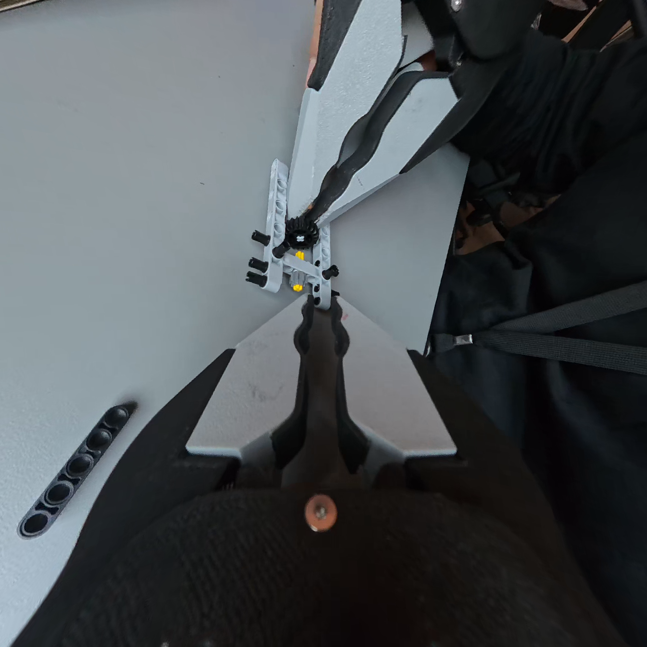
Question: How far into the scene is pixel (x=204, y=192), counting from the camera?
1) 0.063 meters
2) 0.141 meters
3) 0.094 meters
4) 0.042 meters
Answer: 2)

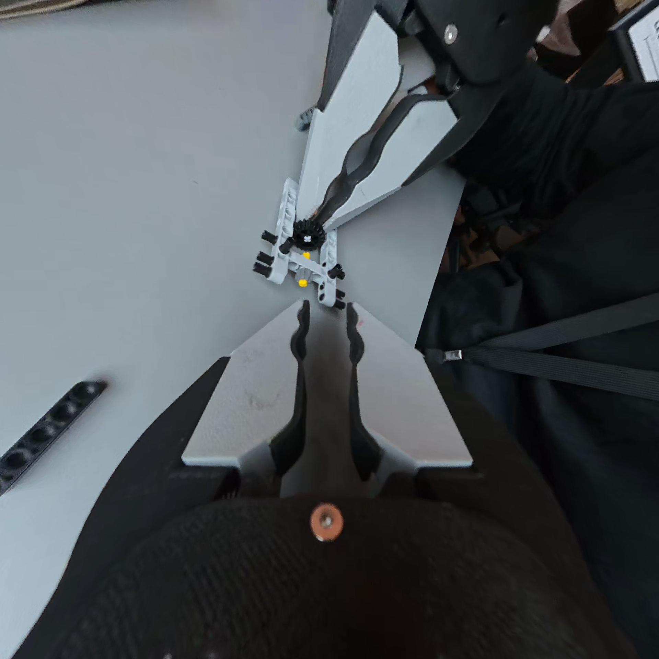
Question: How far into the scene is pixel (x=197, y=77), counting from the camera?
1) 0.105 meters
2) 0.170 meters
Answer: 2)

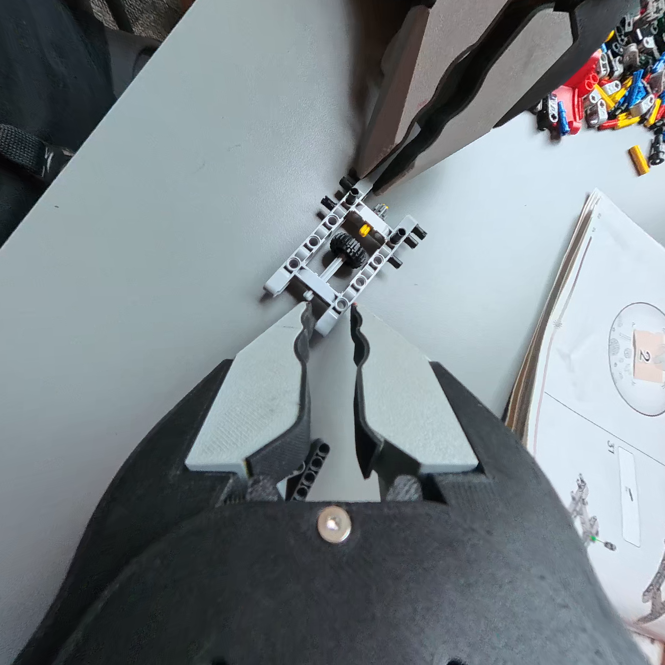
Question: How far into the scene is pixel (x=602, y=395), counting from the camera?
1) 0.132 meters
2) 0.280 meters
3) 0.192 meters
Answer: 3)

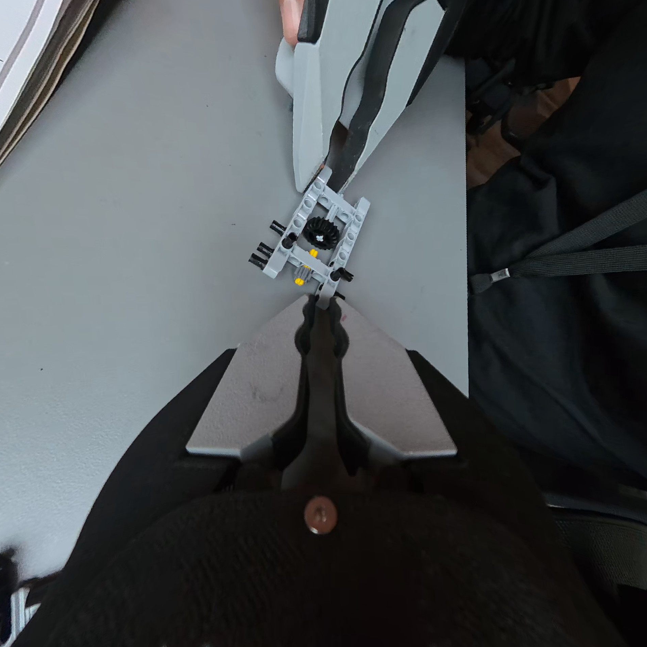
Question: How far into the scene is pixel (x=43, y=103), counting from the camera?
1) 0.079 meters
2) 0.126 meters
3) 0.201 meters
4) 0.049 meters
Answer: 2)

